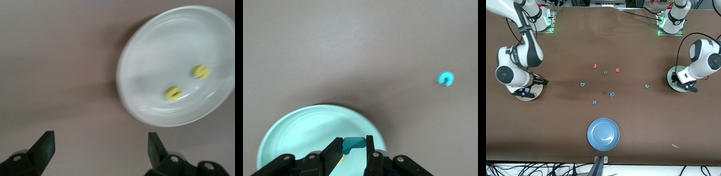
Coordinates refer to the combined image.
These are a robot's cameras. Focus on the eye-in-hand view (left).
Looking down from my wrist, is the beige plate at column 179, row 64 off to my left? No
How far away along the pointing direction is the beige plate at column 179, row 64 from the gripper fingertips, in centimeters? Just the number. 10.6
